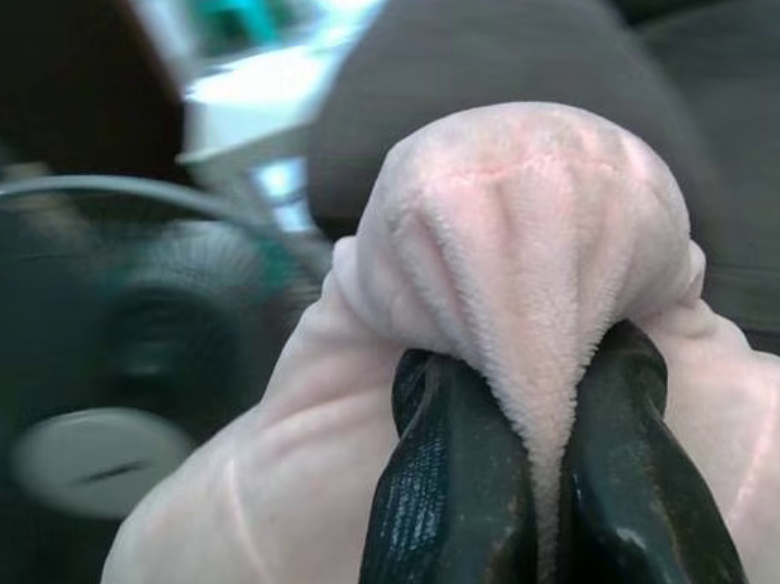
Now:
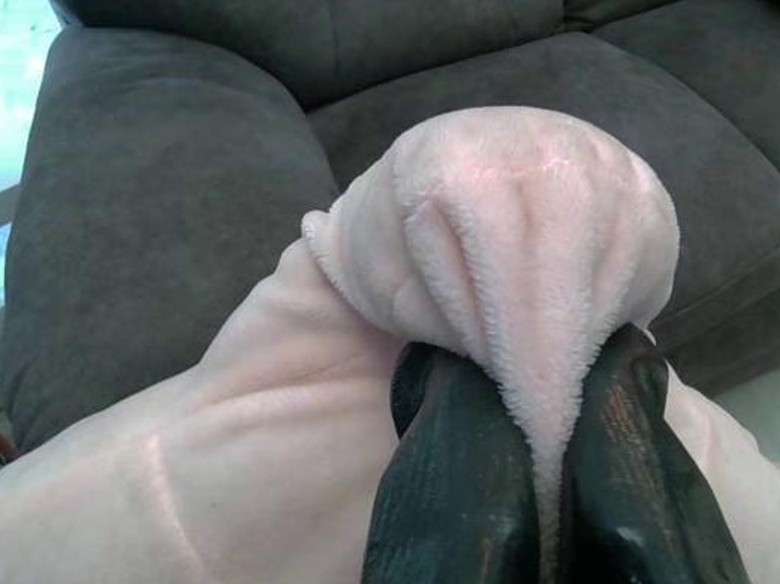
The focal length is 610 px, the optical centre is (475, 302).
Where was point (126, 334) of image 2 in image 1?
[361, 103]
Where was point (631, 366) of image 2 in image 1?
on the gripper
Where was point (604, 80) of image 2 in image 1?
out of view
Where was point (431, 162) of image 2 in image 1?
moved
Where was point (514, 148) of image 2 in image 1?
moved
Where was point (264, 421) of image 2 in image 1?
moved
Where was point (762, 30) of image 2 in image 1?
out of view
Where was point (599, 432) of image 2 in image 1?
on the gripper
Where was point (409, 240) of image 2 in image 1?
moved
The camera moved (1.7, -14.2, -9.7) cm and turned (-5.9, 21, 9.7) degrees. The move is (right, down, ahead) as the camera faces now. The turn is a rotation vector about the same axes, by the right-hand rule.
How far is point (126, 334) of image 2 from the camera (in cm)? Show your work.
Same point in image 1: (361, 103)
Lens distortion: small
With the camera's turn undone = (361, 103) rotated by (5.9, -21, -9.7) degrees = (41, 38)
Parallax in y = 38 - 334 = -296 px
Pixels from centre = 38 - 302 = -264 px
Depth = (focal length · move down - pixels from centre · move ahead) / parallax = (610 · (-14.2) - (-264) · (-9.7)) / (-296) = (-8662 - 2560.8) / (-296) = -11222.8 / (-296) = 37.9 cm
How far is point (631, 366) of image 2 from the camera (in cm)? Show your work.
Same point in image 1: it moves with the camera, so can't triangulate
Depth by eye ≈ 7.0 cm
